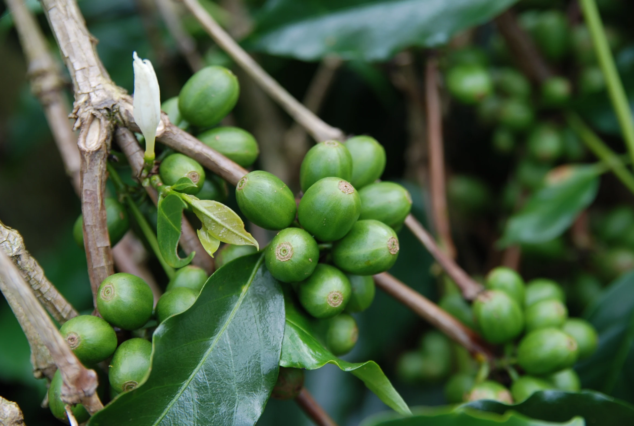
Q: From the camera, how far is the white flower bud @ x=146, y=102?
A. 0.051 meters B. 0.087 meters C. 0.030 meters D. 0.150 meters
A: D
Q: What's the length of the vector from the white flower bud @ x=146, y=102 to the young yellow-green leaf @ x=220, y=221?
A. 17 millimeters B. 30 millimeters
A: B
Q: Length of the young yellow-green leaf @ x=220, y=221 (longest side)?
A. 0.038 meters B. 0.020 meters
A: B
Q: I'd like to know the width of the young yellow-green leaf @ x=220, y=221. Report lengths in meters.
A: 0.007 meters
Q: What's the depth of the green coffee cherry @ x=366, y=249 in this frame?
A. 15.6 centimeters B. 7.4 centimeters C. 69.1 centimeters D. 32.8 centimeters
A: A
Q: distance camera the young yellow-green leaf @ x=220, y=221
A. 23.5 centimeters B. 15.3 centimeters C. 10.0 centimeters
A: B
